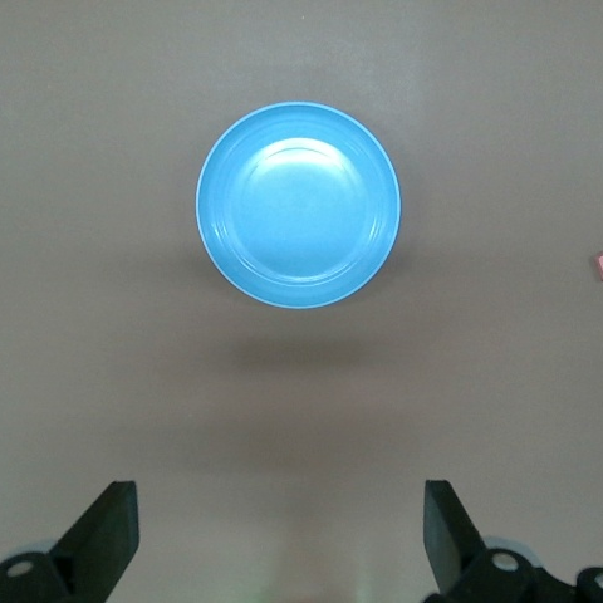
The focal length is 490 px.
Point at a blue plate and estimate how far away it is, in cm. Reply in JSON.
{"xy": [299, 197], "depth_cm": 48.7}
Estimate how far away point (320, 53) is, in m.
0.455
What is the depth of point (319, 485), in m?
0.586
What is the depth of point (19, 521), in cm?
59.5
